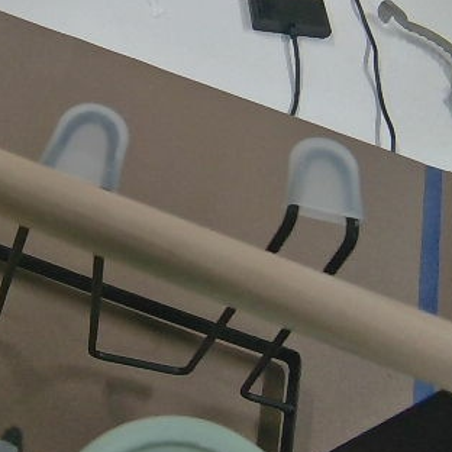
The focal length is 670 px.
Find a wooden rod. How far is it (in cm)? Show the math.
Pixel: (391, 333)
Edges: (80, 245), (101, 189)
Size in pixels = √((101 − 80)² + (245 − 189)²) = 60 px
Actual size ≈ 1.3 cm
Distance = focal length × actual size / size in pixels = 670 × 1.3 / 60 = 14.5 cm
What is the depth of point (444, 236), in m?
0.377
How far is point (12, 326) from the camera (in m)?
0.308
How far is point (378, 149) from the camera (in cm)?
40.8
